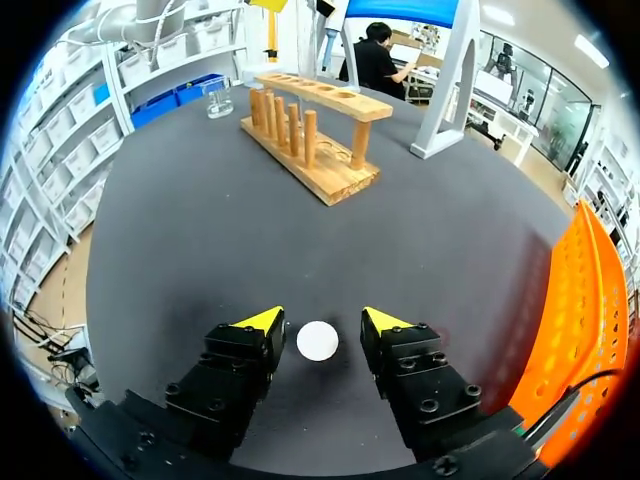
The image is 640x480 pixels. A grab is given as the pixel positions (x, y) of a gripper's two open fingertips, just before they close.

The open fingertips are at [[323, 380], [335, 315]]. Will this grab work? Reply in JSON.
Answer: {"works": true}

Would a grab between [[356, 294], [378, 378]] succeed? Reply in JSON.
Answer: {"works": false, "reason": "misses"}

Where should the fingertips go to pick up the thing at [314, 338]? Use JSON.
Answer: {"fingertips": [[283, 349], [352, 339]]}

